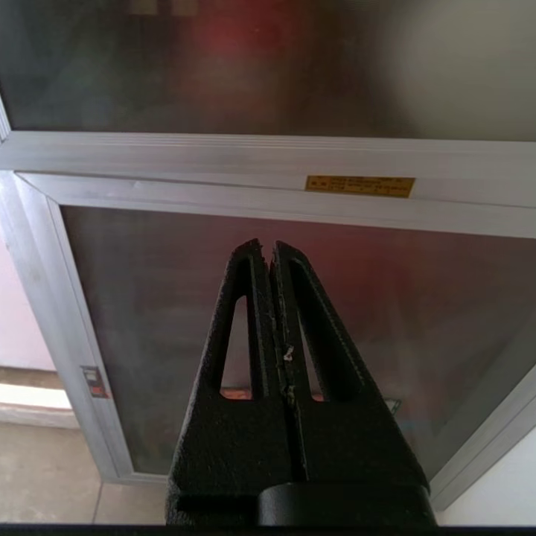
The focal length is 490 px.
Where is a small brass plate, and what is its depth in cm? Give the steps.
Location: (359, 185)
Edges: (305, 184), (412, 188)
Size in pixels = √((412 − 305)² + (188 − 184)²) = 107 px
True size ≈ 8.9 cm
Depth = focal length × true size / size in pixels = 490 × 8.9 / 107 = 40.8 cm
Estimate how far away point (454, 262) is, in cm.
46.5
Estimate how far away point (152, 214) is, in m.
0.46
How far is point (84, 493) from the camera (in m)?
1.12
